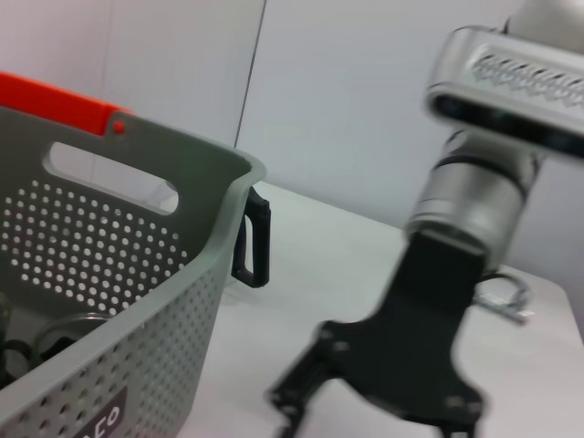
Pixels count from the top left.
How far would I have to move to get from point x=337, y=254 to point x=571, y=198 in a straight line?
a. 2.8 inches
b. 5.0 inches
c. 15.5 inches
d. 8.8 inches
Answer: c.
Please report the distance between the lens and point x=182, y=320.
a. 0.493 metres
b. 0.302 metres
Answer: b.
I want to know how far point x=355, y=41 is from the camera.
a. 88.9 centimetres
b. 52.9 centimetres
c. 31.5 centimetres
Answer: a.
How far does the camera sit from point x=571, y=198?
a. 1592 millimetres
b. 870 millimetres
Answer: b.
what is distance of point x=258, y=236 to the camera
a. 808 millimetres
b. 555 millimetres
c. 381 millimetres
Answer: b.
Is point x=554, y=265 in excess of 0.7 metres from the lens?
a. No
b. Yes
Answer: b.
